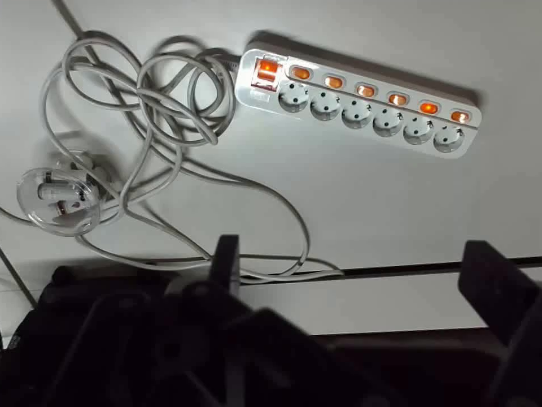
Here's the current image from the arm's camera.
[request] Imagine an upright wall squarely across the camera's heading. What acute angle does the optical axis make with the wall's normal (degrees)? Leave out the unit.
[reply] 56
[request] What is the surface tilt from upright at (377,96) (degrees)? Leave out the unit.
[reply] 87
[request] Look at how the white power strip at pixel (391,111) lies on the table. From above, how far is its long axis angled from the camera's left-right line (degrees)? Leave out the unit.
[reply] 14
